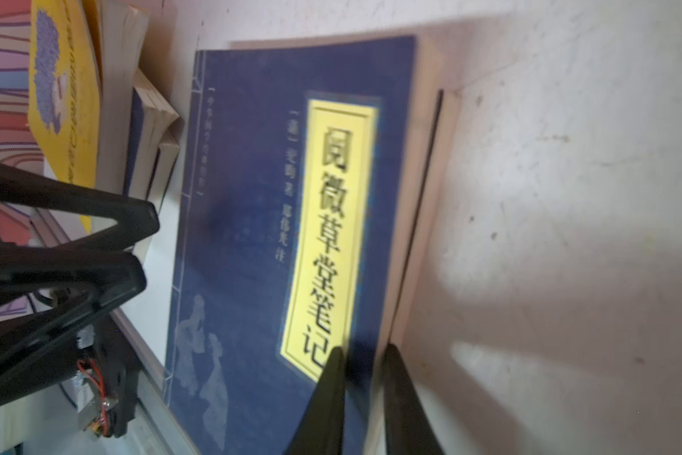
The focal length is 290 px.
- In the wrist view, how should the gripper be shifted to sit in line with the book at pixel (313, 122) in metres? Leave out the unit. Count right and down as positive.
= [-0.020, -0.064]
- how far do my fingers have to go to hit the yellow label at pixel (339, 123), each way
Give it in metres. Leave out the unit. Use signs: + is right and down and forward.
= [-0.010, -0.065, +0.035]
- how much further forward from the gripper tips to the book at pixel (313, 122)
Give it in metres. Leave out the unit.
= 0.041
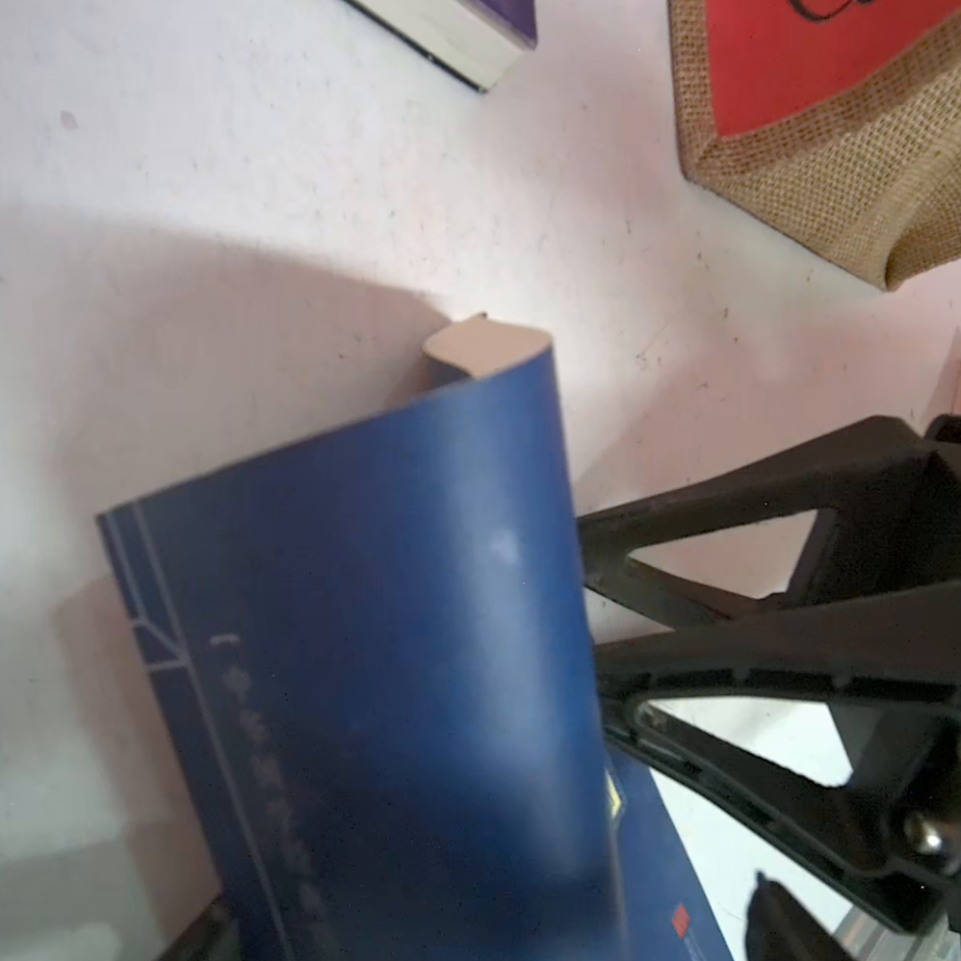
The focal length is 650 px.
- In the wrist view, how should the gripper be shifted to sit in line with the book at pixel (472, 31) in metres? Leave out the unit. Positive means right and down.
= [-0.005, -0.117]
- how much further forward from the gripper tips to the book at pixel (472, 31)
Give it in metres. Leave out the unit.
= 0.092
